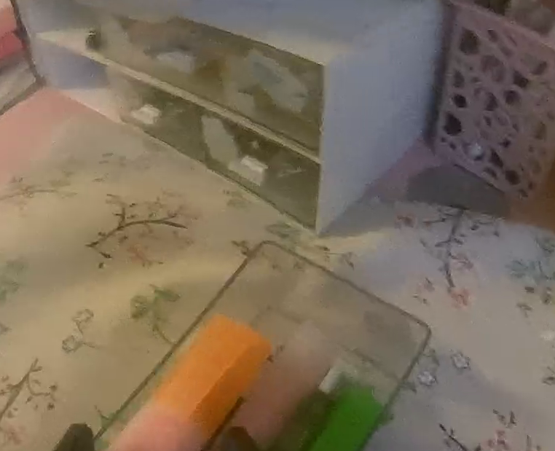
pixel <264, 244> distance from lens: 252 mm.
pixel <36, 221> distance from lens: 265 mm.
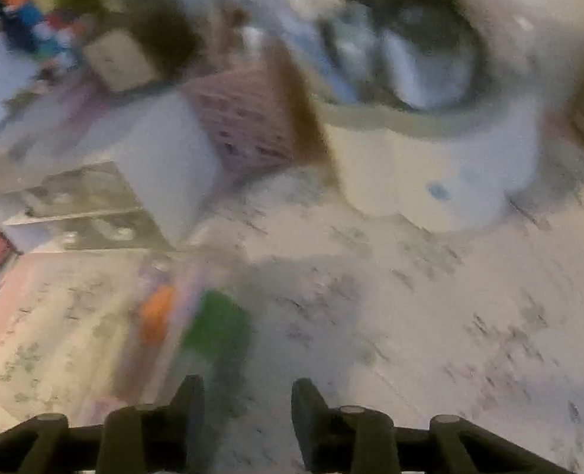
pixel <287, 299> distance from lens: 273 mm.
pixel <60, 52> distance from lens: 325 mm.
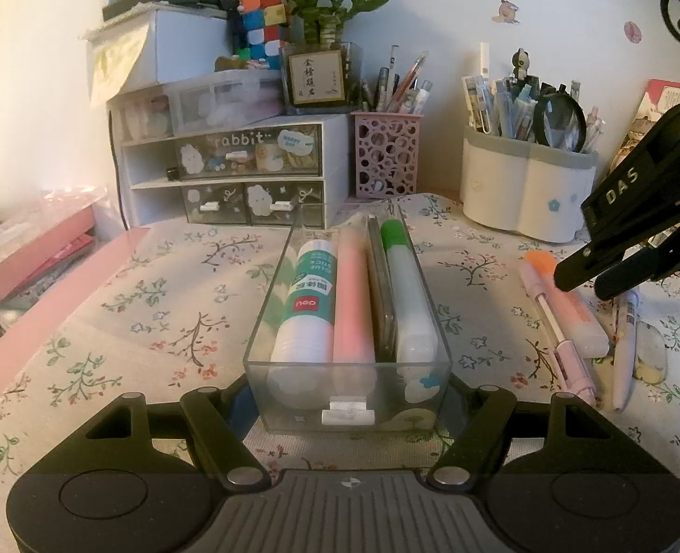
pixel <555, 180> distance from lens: 247 mm.
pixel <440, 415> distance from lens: 123 mm.
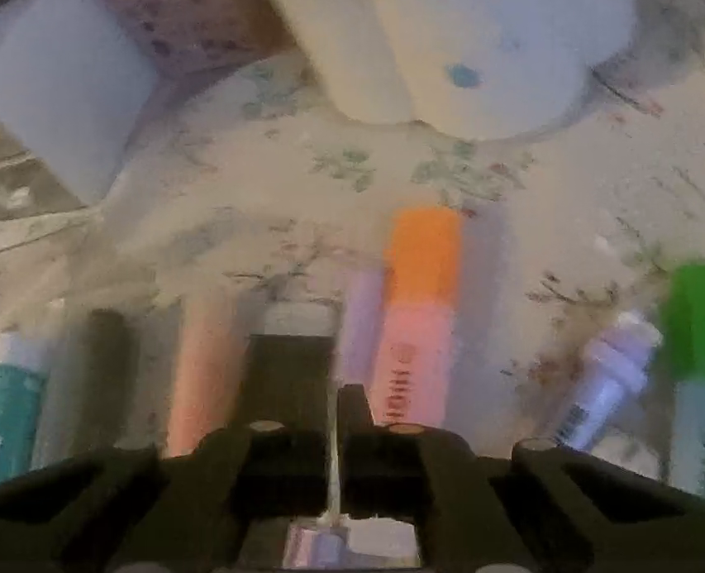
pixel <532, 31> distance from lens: 183 mm.
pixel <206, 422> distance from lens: 215 mm.
